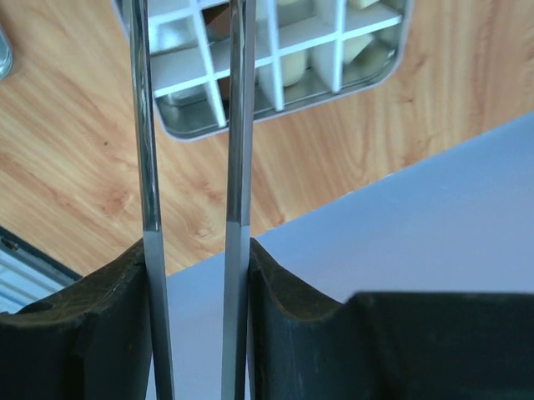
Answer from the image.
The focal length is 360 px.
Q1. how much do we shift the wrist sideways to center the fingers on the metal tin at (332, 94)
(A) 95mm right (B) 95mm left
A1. A

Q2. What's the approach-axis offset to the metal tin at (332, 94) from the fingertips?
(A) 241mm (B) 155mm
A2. B

